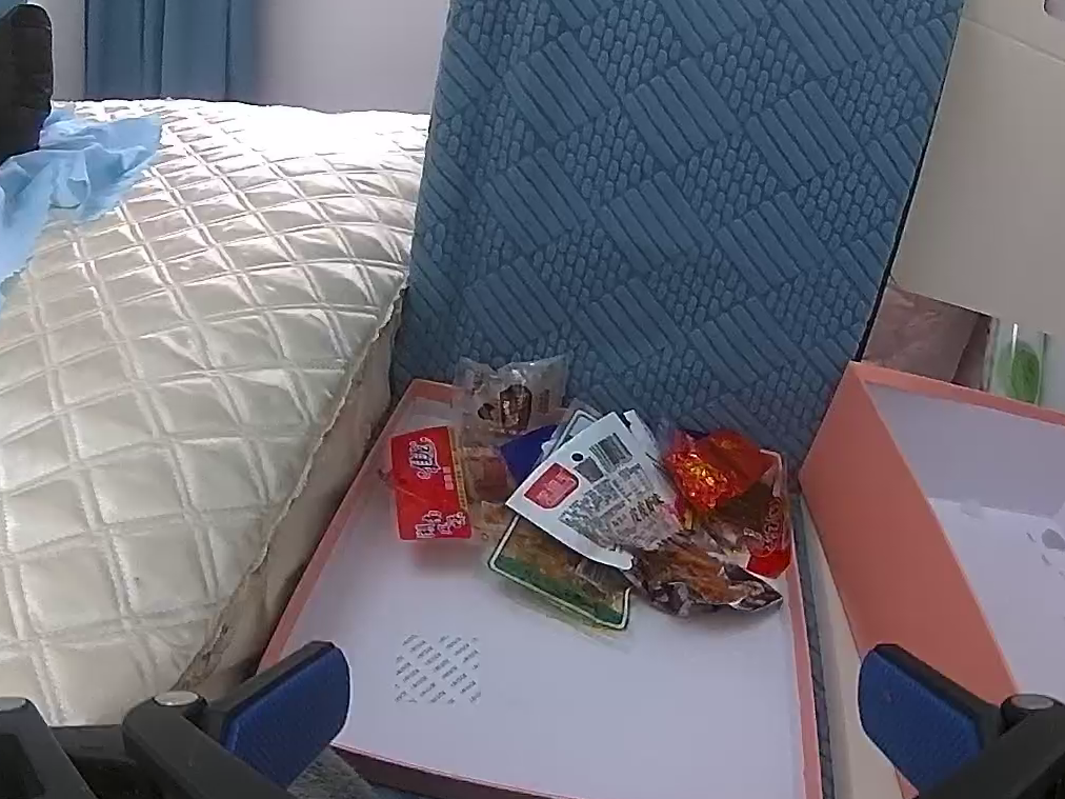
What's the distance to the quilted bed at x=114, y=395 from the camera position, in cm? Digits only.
38.7
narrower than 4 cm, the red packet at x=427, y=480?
no
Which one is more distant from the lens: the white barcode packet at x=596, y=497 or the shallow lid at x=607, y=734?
white barcode packet
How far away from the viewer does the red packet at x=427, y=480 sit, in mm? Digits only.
559
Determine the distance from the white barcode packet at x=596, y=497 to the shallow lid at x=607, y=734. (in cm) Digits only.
16.8
